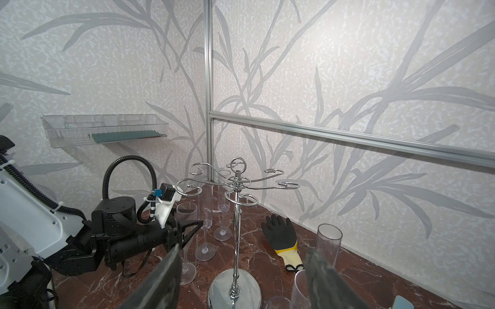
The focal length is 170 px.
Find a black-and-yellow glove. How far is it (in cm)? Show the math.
Location: (279, 232)
Endpoints: (272, 248), (296, 237)
Apparent size = sqrt((296 - 272)^2 + (248 - 237)^2) = 26 px
Actual size: about 9.6 cm
Distance = focal length * actual size / apparent size = 170 * 9.6 / 26 = 62.8 cm
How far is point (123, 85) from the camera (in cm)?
68.5
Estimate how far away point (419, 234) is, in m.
0.53
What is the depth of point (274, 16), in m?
0.68
